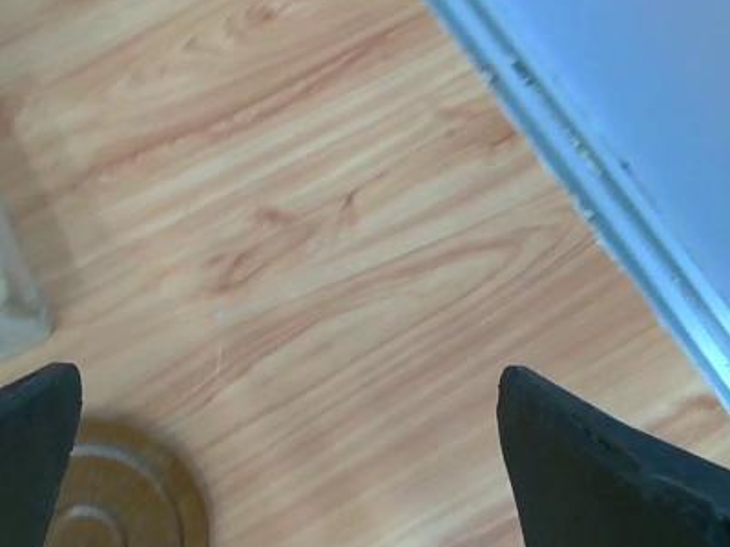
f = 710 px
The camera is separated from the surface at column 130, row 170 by 36.0 cm.
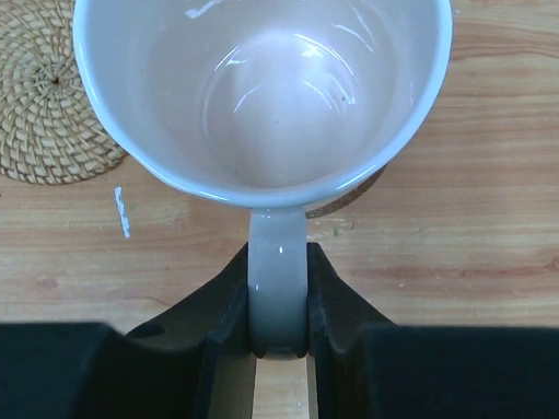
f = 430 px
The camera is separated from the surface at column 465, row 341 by 3.2 cm.
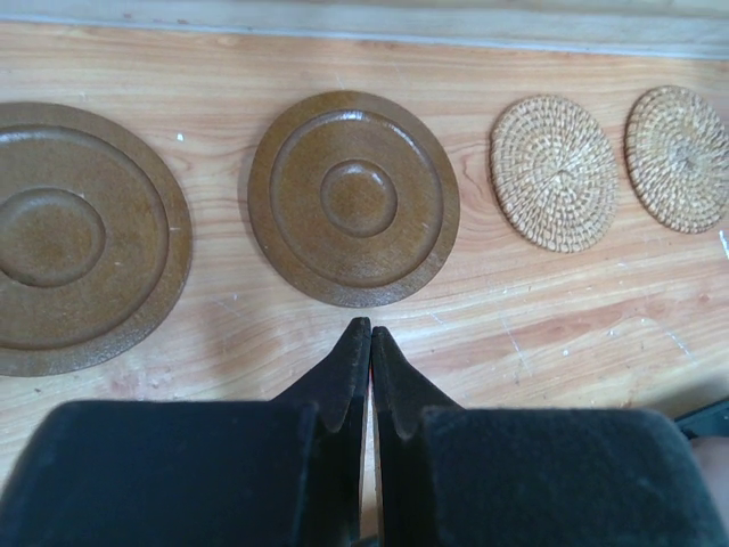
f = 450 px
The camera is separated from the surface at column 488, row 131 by 26.4 cm.
